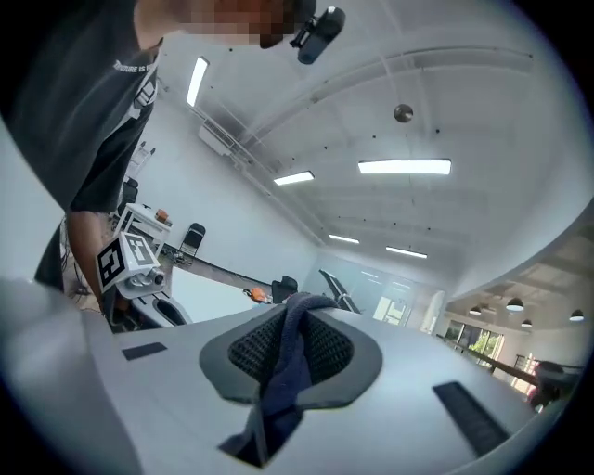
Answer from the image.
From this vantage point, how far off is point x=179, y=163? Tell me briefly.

Seen from the camera, point x=179, y=163 lies at a depth of 2.84 m.

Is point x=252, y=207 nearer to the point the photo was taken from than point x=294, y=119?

No.

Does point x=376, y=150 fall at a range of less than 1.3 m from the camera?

No.

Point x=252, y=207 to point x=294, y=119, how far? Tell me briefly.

Point x=294, y=119 lies at a distance from point x=252, y=207 of about 2.83 m.

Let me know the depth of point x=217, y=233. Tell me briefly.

Point x=217, y=233 lies at roughly 3.85 m from the camera.

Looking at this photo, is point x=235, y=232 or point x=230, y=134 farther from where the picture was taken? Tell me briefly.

Ranking point x=235, y=232 and point x=230, y=134 by depth, the farther comes out as point x=235, y=232.

